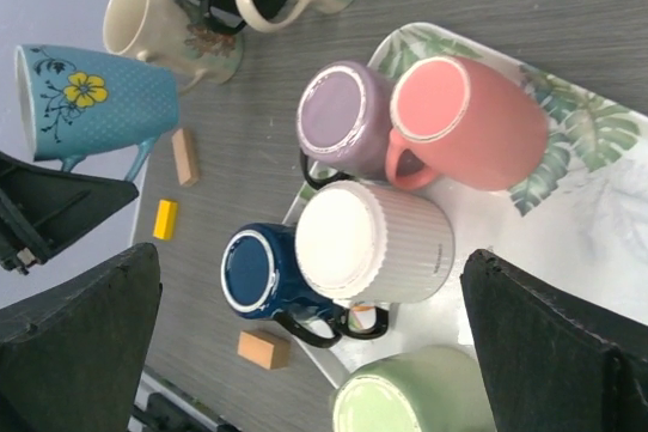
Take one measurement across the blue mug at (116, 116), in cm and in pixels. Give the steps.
True span ≈ 10.6 cm
Endpoints: (20, 102), (176, 125)
Apparent span = √((176 - 20)² + (125 - 102)²) = 158 px
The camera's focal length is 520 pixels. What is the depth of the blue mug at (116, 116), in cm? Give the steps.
Depth = focal length × true span / apparent span = 520 × 10.6 / 158 = 34.9 cm
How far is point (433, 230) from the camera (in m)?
0.391
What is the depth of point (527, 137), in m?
0.350
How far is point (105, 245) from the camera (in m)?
0.786
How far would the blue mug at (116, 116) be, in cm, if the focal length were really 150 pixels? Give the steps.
Depth = focal length × true span / apparent span = 150 × 10.6 / 158 = 10.1 cm
